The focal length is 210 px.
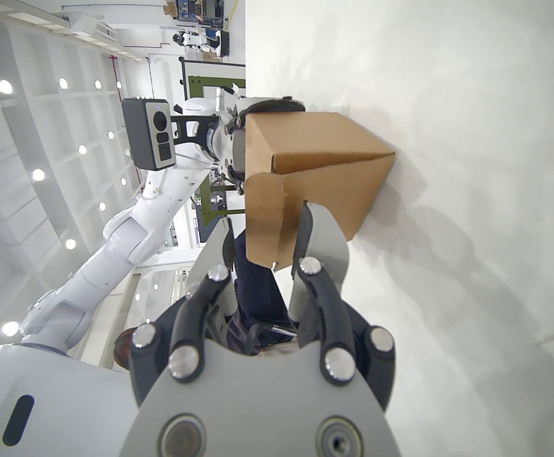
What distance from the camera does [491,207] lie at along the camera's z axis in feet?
0.278

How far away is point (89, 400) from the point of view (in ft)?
0.968

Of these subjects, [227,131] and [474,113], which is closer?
[474,113]

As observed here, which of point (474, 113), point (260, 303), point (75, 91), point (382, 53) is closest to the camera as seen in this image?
point (474, 113)

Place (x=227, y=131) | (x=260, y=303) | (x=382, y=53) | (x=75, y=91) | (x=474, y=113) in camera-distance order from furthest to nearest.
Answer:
(x=75, y=91) → (x=260, y=303) → (x=227, y=131) → (x=382, y=53) → (x=474, y=113)

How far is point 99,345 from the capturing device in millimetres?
3704

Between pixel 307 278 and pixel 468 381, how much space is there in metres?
0.115

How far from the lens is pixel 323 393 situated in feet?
0.165

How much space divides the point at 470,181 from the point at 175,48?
6.885 meters

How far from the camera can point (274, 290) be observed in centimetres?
75.0

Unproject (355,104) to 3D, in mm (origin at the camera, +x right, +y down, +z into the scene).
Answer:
(70, -92, 165)

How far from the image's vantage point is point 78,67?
14.085 feet

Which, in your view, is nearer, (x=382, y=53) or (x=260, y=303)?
(x=382, y=53)

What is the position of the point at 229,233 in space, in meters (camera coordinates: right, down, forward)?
(-0.023, 0.009, 0.110)

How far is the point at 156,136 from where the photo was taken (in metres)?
0.193

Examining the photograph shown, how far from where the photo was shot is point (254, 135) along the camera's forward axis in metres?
0.144

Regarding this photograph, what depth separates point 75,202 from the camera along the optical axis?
430.7 centimetres

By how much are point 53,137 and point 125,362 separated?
540.5cm

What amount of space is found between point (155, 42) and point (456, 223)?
277.82 inches

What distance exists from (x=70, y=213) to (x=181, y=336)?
5.902 m

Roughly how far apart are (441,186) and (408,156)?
29mm

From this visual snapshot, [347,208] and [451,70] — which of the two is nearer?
[451,70]

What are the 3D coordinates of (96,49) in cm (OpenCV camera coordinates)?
(-432.1, -410.7, 461.4)
